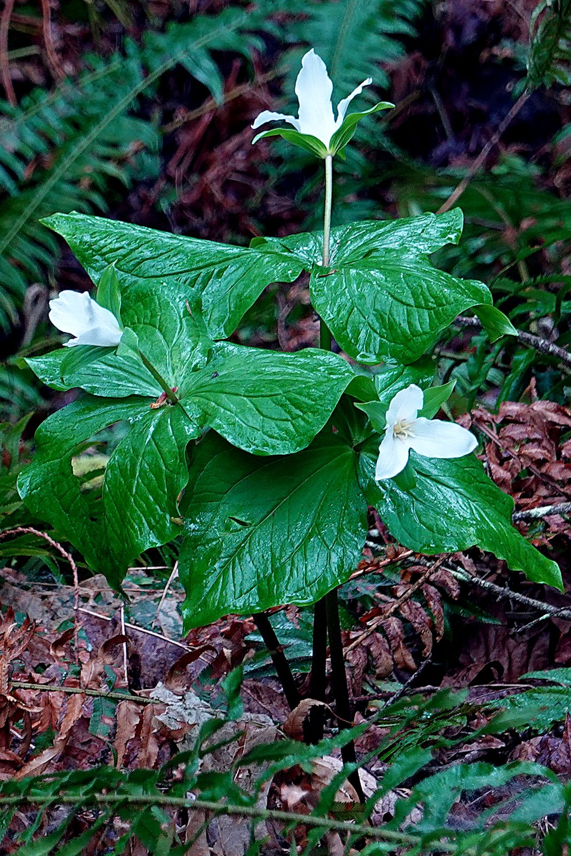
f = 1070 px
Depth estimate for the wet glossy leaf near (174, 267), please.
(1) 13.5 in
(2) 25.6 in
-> 2
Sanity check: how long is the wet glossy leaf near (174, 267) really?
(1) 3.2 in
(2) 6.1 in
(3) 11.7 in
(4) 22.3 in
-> 2
